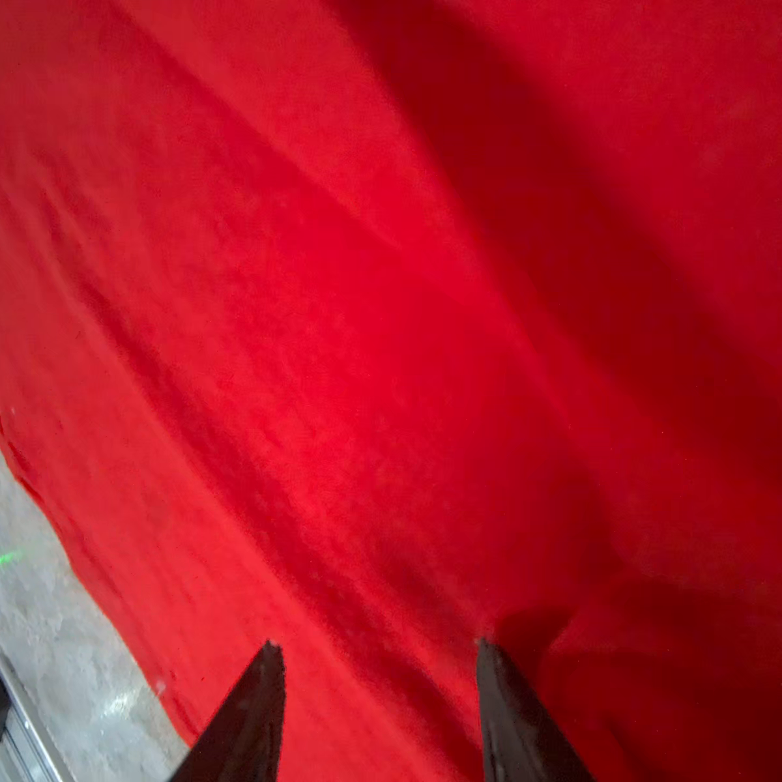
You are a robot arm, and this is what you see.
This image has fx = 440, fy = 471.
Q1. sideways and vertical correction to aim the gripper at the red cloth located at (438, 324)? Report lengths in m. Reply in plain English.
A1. Go 0.014 m to the right and 0.061 m up.

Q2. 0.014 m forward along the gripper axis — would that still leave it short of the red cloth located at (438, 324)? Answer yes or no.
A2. yes

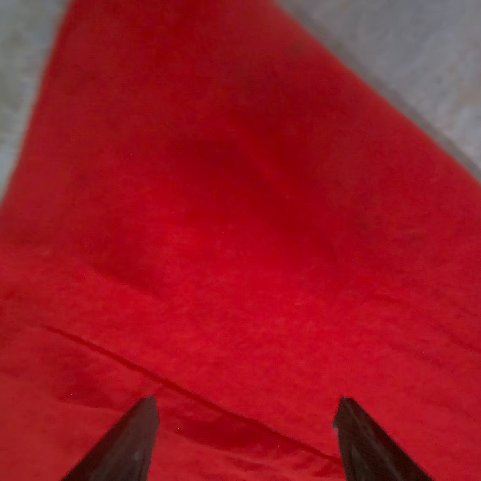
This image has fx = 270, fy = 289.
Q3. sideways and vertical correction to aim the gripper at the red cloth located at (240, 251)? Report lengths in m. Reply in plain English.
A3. Go 0.003 m to the left and 0.034 m up.

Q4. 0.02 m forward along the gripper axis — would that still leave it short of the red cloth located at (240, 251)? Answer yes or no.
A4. yes

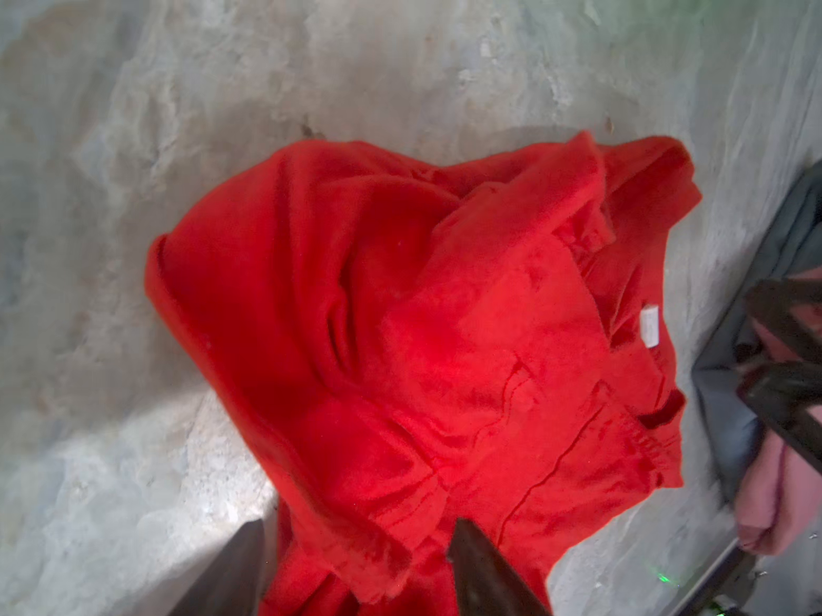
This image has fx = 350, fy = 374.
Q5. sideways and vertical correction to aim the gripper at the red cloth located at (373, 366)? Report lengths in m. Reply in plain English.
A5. Go 0.005 m to the right and 0.021 m up.

